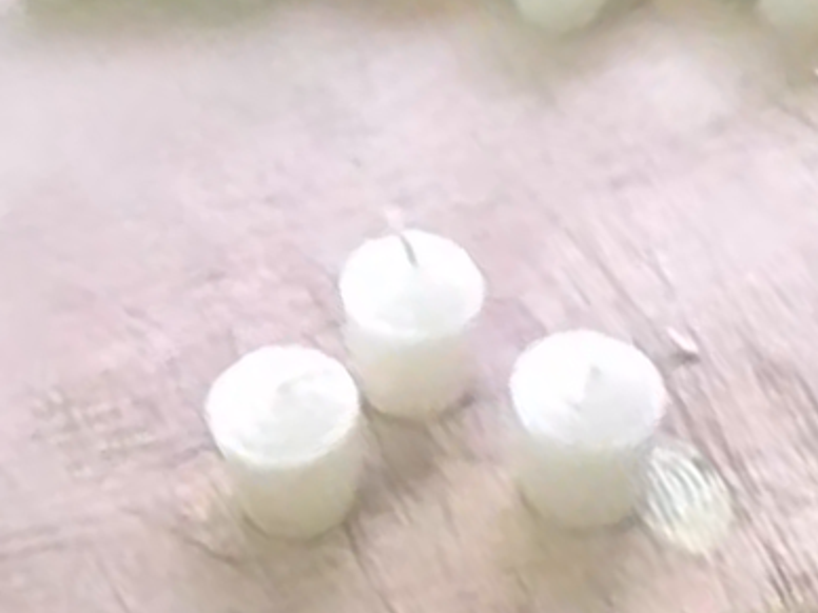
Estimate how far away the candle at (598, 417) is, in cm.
38.2
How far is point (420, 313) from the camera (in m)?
0.392
